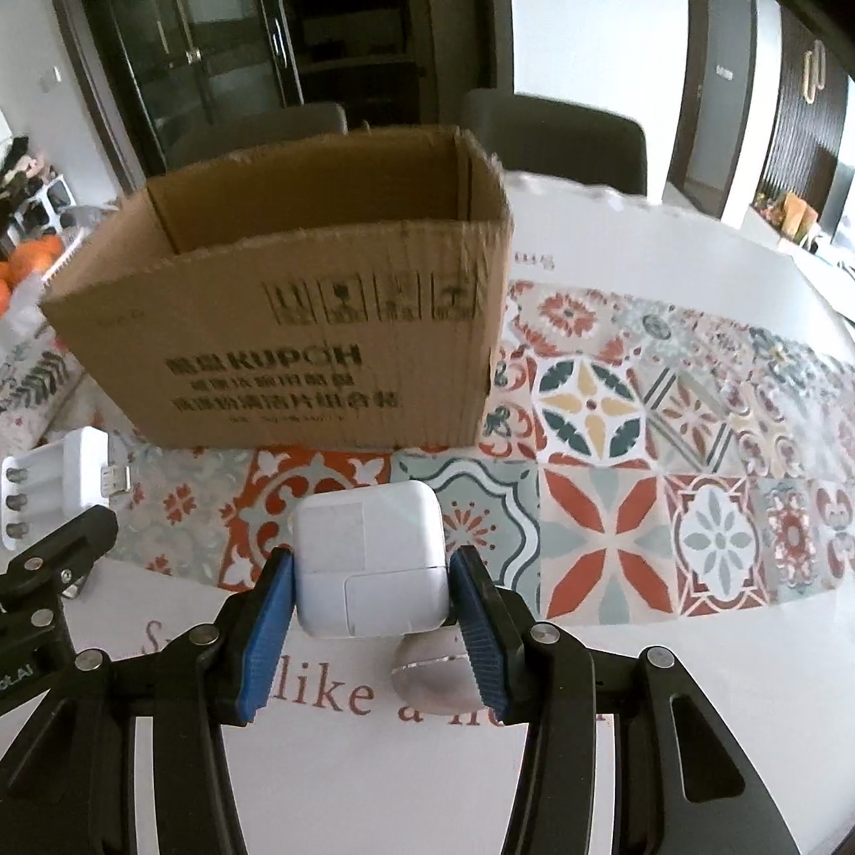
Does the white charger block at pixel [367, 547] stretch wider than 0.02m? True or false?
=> true
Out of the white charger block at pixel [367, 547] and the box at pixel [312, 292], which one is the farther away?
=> It's the box.
